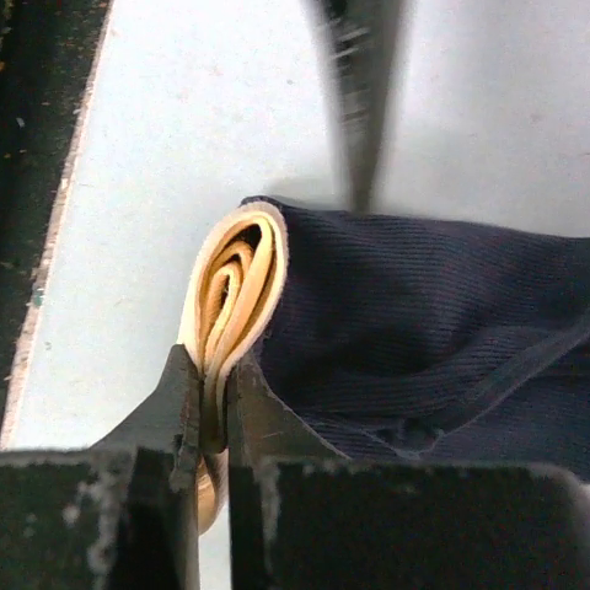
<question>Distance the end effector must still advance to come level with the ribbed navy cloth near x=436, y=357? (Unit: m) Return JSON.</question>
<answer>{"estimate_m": 0.015}</answer>
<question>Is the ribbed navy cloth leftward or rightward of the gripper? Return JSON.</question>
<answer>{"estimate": "right"}</answer>
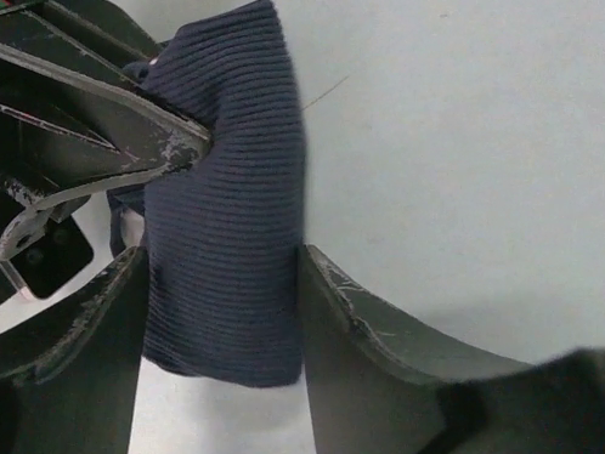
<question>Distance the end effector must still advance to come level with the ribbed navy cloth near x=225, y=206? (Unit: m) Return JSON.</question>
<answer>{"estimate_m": 0.011}</answer>
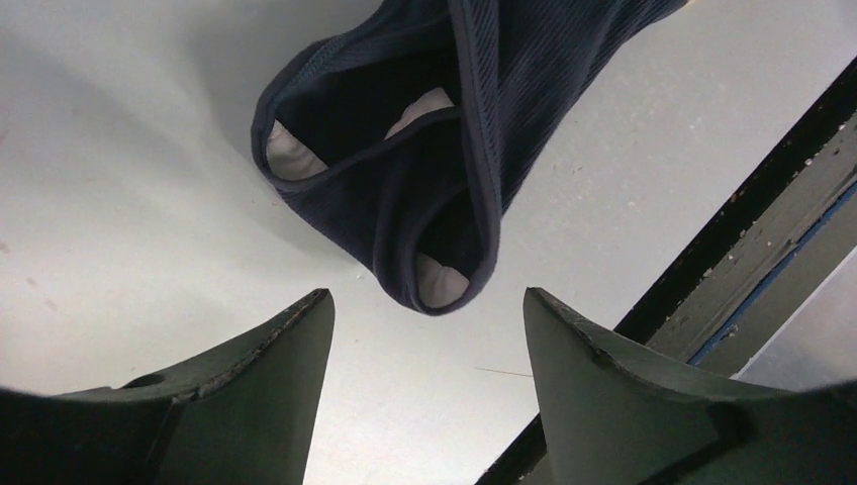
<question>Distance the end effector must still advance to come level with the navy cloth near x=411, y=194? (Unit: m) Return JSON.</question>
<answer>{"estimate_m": 0.057}</answer>
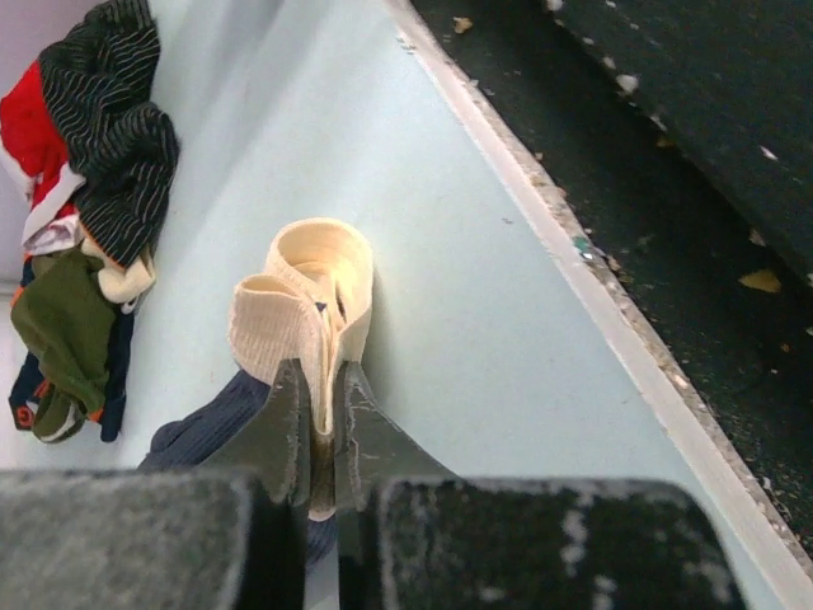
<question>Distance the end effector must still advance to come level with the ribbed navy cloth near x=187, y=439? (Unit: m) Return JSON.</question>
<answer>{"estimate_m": 0.015}</answer>
